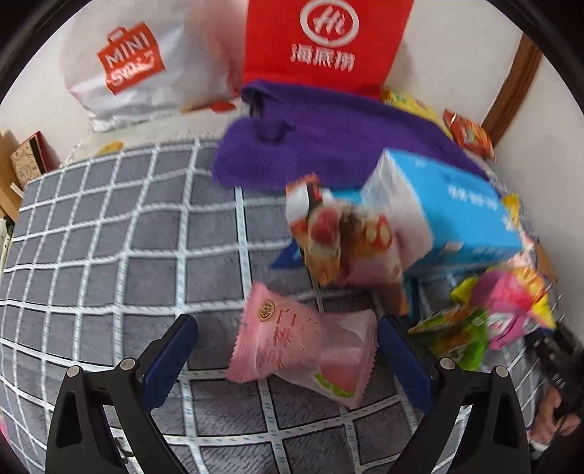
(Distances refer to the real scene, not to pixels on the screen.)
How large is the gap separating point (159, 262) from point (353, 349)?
12.7 cm

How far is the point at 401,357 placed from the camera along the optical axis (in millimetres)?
80

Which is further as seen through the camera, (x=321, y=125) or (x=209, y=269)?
(x=321, y=125)

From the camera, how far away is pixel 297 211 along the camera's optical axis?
4.20 inches

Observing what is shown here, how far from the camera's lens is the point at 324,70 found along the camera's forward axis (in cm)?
25.0

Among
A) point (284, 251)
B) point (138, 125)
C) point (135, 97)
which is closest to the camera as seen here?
point (284, 251)

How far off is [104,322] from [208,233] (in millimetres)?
97

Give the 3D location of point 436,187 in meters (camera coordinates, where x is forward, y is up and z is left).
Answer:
(0.125, 0.045, -0.102)

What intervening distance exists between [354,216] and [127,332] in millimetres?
142

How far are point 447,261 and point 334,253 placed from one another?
96mm

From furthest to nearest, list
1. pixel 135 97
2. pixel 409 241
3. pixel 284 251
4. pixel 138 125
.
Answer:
pixel 138 125
pixel 135 97
pixel 284 251
pixel 409 241

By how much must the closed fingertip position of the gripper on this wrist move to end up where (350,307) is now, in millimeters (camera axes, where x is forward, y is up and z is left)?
(5, 0, -40)

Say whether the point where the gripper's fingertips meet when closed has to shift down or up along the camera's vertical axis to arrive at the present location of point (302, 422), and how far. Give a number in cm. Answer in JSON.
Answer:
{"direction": "down", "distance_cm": 5.3}

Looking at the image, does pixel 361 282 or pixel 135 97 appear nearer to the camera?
pixel 361 282

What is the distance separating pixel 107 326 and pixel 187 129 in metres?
0.231

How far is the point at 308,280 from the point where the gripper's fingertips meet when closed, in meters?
0.024

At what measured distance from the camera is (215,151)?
0.617ft

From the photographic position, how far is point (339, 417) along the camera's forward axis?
0.095m

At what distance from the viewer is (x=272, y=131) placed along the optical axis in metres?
0.197

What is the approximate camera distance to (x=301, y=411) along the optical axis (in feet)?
0.317

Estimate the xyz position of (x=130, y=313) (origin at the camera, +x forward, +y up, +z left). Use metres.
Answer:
(0.110, -0.037, 0.097)

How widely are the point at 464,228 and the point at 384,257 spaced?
0.071 metres

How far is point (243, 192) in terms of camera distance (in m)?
0.171

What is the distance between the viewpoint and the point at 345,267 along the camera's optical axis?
0.105 meters

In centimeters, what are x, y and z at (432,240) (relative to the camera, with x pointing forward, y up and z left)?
(10.5, 0.7, -8.0)

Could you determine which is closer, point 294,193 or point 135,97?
point 294,193

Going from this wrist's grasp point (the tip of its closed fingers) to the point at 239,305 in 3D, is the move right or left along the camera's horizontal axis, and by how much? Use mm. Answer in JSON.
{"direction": "left", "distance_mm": 28}
